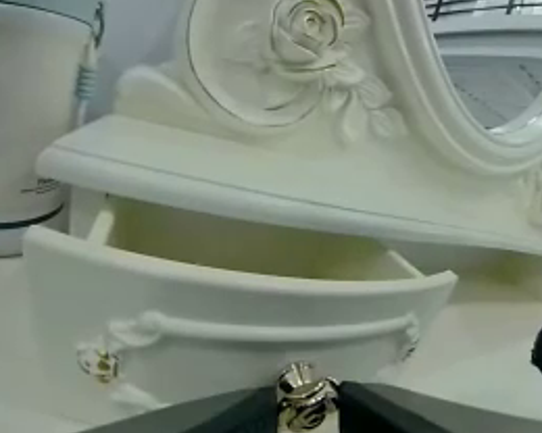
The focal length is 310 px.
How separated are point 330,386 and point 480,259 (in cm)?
38.1

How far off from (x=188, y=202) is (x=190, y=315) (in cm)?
4.1

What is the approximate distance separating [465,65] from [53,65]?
194.06 inches

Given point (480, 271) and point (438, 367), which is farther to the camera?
point (480, 271)

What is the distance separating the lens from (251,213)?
12.2 cm

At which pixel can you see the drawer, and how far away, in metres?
[249,309], 0.101 metres

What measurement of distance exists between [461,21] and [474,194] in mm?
4738

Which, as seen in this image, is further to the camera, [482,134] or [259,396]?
[482,134]

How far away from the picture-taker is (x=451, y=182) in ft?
1.105

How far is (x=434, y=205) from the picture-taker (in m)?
0.336

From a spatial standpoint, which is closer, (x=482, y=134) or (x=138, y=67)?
(x=138, y=67)

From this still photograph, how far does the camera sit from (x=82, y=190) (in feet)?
0.392

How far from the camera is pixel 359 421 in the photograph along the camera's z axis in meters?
0.085

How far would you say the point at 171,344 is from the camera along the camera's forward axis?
10.0cm

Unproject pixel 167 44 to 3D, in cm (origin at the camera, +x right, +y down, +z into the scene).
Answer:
(-8.9, -14.3, 24.3)

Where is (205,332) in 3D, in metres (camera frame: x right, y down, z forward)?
(-0.022, 0.038, 0.099)

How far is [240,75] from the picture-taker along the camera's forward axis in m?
0.224

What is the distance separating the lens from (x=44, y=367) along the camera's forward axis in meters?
0.106
